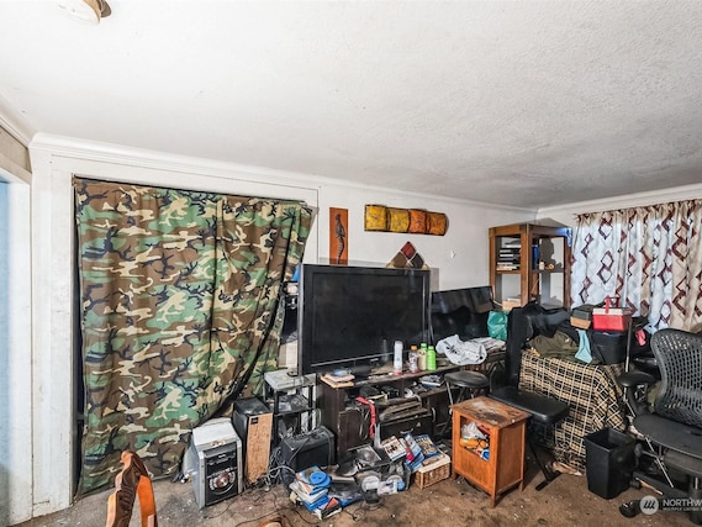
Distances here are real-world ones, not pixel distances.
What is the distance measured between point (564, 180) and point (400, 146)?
67.5 inches

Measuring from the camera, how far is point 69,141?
1908 millimetres

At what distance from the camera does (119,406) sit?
6.81 ft

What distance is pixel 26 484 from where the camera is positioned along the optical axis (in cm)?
183

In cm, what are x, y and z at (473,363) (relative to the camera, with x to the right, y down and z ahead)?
(103, 85, 290)

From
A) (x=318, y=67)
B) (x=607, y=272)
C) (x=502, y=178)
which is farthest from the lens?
(x=607, y=272)

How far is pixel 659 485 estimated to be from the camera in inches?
82.2

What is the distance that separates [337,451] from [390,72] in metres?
2.29

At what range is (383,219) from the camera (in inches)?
122

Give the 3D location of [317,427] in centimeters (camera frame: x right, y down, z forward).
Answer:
(-25, 122, 246)

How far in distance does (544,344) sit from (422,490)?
5.24ft

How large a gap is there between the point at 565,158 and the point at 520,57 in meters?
1.43

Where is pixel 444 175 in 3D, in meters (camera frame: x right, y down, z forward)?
(0.76, -0.71, 2.76)

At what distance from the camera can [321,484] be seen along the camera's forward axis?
2.04 metres

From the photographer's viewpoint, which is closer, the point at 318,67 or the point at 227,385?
the point at 318,67

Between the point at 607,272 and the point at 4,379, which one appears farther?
the point at 607,272

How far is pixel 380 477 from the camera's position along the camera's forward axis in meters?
2.18

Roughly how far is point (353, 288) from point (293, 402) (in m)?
0.95

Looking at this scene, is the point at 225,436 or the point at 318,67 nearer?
the point at 318,67

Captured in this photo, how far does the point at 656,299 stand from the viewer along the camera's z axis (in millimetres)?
3221

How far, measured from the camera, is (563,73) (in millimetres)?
1298

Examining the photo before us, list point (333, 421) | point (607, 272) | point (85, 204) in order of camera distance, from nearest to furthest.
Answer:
point (85, 204), point (333, 421), point (607, 272)

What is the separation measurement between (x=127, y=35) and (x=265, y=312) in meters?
1.85
